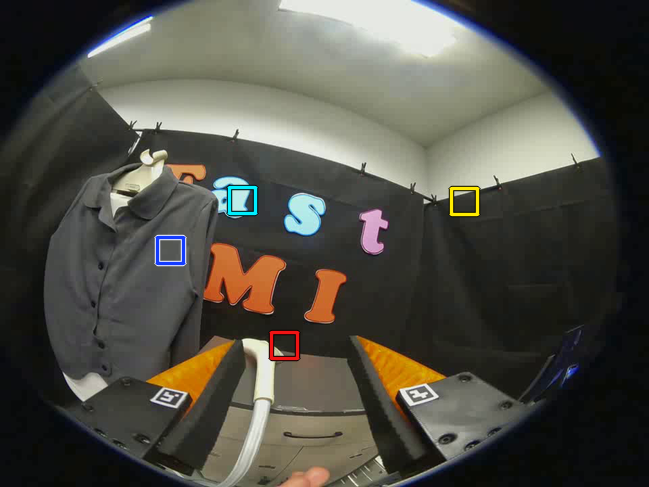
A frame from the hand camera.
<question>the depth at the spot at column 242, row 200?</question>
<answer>110.6 centimetres</answer>
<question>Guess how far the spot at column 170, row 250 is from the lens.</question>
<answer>35.7 centimetres</answer>
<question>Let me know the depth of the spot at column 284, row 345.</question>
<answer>105.6 centimetres</answer>
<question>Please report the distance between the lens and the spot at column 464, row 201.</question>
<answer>133.3 centimetres</answer>
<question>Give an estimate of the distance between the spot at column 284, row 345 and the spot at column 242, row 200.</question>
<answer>93.0 centimetres</answer>
